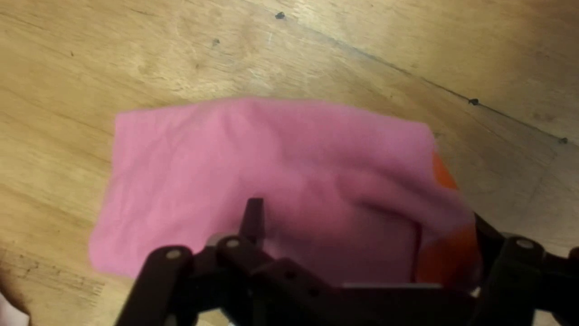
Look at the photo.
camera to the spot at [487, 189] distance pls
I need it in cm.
23.6
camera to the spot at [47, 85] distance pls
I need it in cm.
23.4
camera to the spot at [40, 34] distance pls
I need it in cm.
22.9
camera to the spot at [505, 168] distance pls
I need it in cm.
23.3
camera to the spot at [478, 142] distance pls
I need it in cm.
23.1
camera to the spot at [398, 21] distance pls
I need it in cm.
22.1
